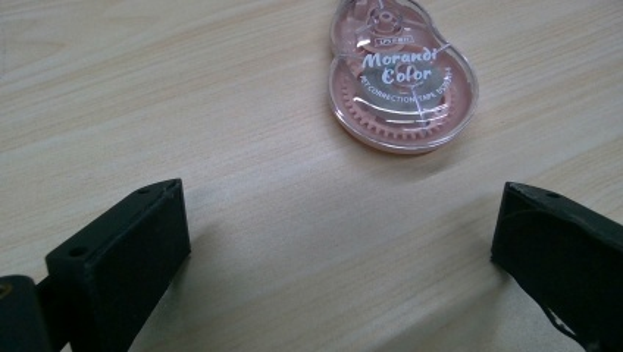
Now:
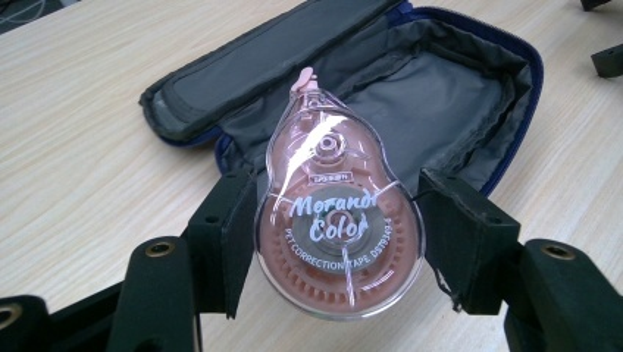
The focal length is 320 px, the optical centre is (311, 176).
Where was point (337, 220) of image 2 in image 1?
moved
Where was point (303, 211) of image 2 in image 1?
moved
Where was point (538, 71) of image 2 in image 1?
out of view
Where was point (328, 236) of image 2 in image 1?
moved
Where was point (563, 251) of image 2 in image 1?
on the gripper
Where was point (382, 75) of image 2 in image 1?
out of view
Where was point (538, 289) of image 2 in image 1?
on the gripper
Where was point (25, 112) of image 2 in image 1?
out of view
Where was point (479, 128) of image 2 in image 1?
out of view
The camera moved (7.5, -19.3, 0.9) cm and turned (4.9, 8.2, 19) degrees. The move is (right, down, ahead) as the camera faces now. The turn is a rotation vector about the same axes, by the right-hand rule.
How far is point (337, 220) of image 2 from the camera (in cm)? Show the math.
Match in image 1: it moved, so can't triangulate
Depth by eye ≈ 7.8 cm
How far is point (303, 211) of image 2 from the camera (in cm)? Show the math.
Match in image 1: it moved, so can't triangulate
Depth by eye ≈ 8.0 cm
